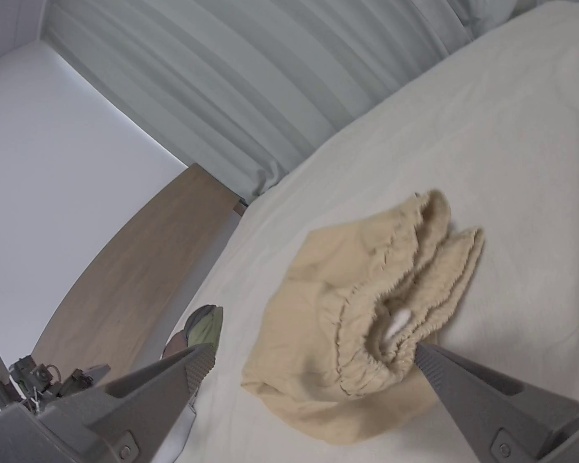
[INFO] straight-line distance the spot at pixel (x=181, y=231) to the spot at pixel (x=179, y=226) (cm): 3
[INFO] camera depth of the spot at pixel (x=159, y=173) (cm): 123
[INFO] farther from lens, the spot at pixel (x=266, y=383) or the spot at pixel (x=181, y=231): spot at pixel (x=181, y=231)
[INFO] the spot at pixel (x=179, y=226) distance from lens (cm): 111
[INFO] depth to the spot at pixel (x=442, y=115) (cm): 33
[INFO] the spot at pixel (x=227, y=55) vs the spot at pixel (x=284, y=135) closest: spot at pixel (x=227, y=55)
